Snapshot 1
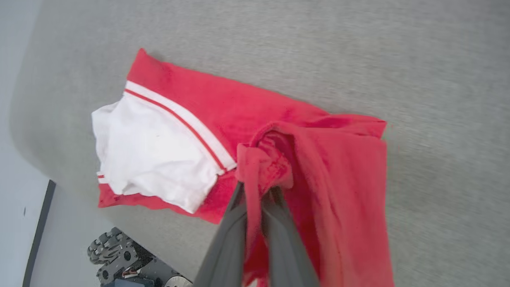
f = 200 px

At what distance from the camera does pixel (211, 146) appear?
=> The estimated depth of pixel (211, 146) from the camera is 19.0 cm.
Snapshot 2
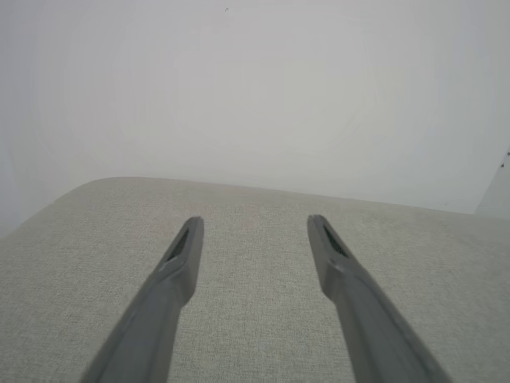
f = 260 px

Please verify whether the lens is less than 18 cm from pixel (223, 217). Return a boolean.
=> false
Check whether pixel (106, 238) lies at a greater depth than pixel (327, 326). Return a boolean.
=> true
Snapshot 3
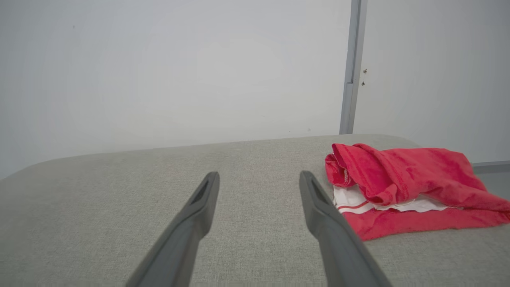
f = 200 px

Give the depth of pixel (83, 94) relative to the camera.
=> Along the camera's viewing axis, pixel (83, 94) is 63.3 cm out.
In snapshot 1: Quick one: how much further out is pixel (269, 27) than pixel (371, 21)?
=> How much farther pixel (269, 27) is than pixel (371, 21) from the camera: 2.9 cm.
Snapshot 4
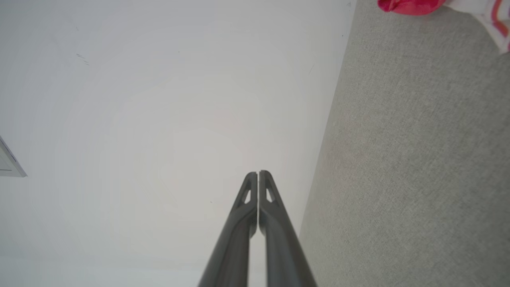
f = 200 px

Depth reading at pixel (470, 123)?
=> Seen from the camera, pixel (470, 123) lies at a depth of 12.3 cm.
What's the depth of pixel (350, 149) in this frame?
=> The depth of pixel (350, 149) is 28.4 cm.
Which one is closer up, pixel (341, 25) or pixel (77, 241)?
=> Looking at pixel (341, 25) and pixel (77, 241), the camera sits closer to pixel (341, 25).
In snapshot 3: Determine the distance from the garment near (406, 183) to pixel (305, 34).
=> The distance from the garment near (406, 183) to pixel (305, 34) is 47.8 cm.
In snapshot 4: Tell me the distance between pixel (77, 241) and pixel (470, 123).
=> Between pixel (77, 241) and pixel (470, 123), the distance is 121.1 cm.
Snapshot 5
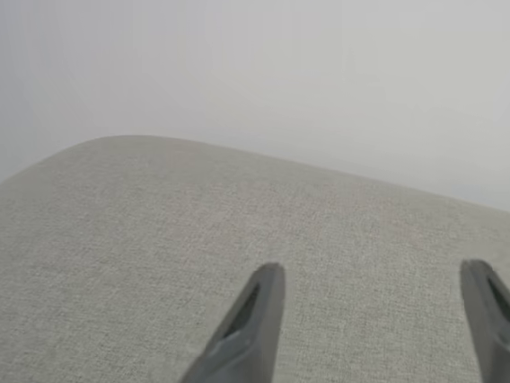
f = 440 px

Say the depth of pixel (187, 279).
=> The z-distance from the camera to pixel (187, 279) is 31.4 cm.
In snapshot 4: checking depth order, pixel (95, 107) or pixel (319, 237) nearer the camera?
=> Between pixel (95, 107) and pixel (319, 237), the one closer to the camera is pixel (319, 237).
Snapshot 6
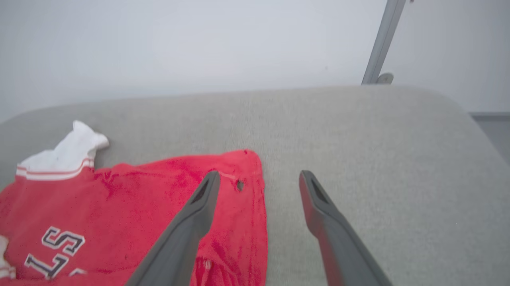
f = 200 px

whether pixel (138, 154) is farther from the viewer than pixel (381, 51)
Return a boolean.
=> false
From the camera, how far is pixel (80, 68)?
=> The camera sees pixel (80, 68) at a depth of 54.7 cm.
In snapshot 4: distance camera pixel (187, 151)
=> The depth of pixel (187, 151) is 66.0 cm.
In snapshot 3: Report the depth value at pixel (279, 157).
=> The image puts pixel (279, 157) at a depth of 38.7 cm.
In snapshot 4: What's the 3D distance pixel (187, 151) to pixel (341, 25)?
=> Pixel (341, 25) lies at a distance from pixel (187, 151) of about 57.7 cm.
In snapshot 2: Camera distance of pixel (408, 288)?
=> Looking through the camera, pixel (408, 288) is about 30.7 cm away.
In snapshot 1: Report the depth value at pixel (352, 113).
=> From the lens, pixel (352, 113) is about 17.6 cm away.
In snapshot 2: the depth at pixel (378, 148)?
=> Pixel (378, 148) appears at a camera distance of 68.3 cm.
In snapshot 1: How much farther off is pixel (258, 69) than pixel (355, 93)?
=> The depth offset of pixel (258, 69) relative to pixel (355, 93) is 3.0 cm.
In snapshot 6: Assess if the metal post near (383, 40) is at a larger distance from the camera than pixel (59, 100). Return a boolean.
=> false
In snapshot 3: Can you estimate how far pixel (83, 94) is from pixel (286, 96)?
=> Taking depth into account, pixel (286, 96) and pixel (83, 94) are 66.8 cm apart.
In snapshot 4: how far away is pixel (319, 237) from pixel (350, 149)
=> The distance from pixel (350, 149) to pixel (319, 237) is 21.8 cm.
